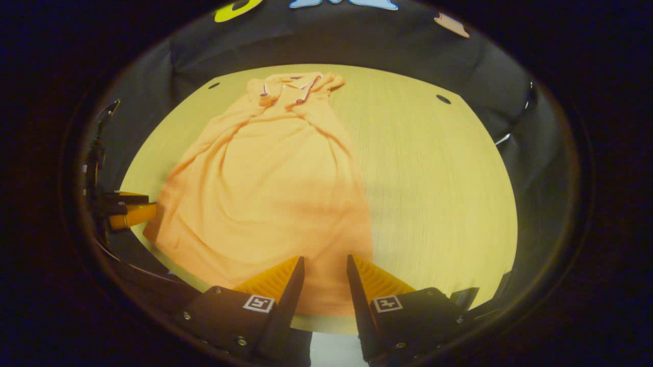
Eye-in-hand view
**Question:** Which is closest to the camera between the spot at pixel <440, 109> and the spot at pixel <212, 134>?
**Answer:** the spot at pixel <212, 134>

**Question:** Which object has the greater depth, the spot at pixel <441, 122> or the spot at pixel <334, 206>?
**Answer:** the spot at pixel <441, 122>

**Question:** distance from camera to the spot at pixel <405, 281>? Report lengths in inches.
**Answer:** 5.6 in

